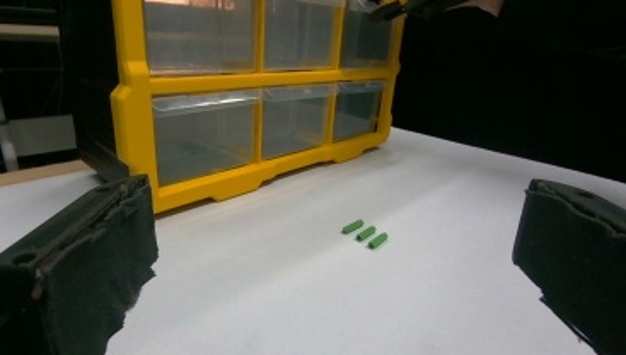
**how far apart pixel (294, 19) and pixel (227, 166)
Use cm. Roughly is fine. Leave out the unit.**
17

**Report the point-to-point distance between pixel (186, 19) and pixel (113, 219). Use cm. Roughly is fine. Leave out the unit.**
27

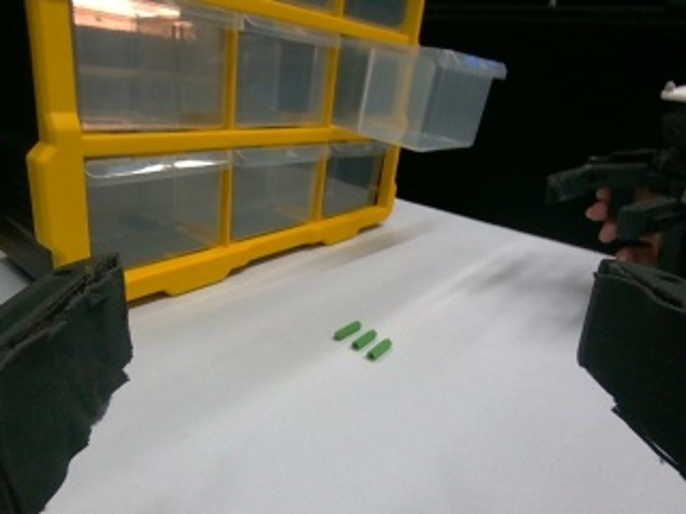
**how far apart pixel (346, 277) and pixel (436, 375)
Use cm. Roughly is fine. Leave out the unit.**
15

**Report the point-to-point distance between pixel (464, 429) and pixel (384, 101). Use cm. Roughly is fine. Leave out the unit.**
28

